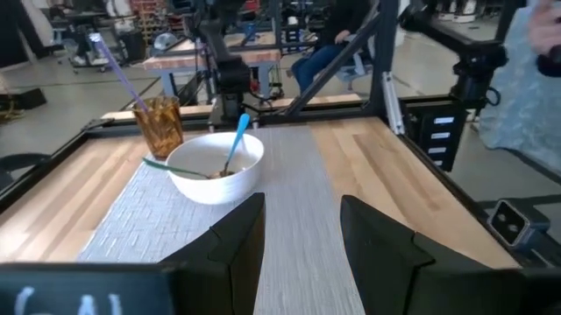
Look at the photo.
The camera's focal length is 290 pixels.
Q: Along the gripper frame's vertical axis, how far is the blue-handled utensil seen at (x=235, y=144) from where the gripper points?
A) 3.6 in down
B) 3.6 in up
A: A
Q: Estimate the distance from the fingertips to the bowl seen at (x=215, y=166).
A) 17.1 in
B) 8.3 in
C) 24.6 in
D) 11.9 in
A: A
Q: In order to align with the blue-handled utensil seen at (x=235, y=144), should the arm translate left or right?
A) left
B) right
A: A
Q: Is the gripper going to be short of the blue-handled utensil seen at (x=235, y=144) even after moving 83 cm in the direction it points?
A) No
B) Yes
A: A
